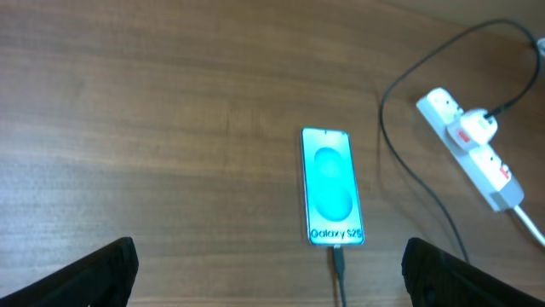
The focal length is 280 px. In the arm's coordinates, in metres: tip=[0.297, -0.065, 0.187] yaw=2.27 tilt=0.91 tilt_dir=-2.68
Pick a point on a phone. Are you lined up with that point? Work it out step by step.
Phone: at (332, 199)
Spot straight below the gripper: (213, 266)
Offset right in the picture: about 0.135 m
Offset up in the picture: about 0.078 m
Picture right, in the arm's axes = (cos(yaw), sin(yaw)) = (cos(2.27), sin(2.27)) = (-0.644, 0.765)
Picture up, in the arm's axes = (-sin(yaw), cos(yaw)) = (-0.765, -0.644)
Move = offset right * picture right + offset up * picture up = 0.135 * (-0.644, 0.765) + 0.078 * (-0.765, -0.644) = (-0.147, 0.053) m
Target = tip + move = (0.297, -0.065) + (-0.147, 0.053) = (0.150, -0.012) m
Distance to move = sqrt((-0.147)^2 + 0.053^2) = 0.156 m
Lined up (within 0.02 m)? 0.156 >= 0.02, so no
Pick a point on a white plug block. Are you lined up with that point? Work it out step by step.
White plug block: at (483, 165)
Spot straight below the gripper: (213, 266)
Offset right in the picture: about 0.385 m
Offset up in the picture: about 0.145 m
Picture right, in the arm's axes = (cos(yaw), sin(yaw)) = (cos(2.27), sin(2.27)) = (-0.644, 0.765)
Picture up, in the arm's axes = (-sin(yaw), cos(yaw)) = (-0.765, -0.644)
Move = offset right * picture right + offset up * picture up = 0.385 * (-0.644, 0.765) + 0.145 * (-0.765, -0.644) = (-0.359, 0.201) m
Target = tip + move = (0.297, -0.065) + (-0.359, 0.201) = (-0.062, 0.136) m
Distance to move = sqrt((-0.359)^2 + 0.201^2) = 0.411 m
Lined up (within 0.02 m)? 0.411 >= 0.02, so no
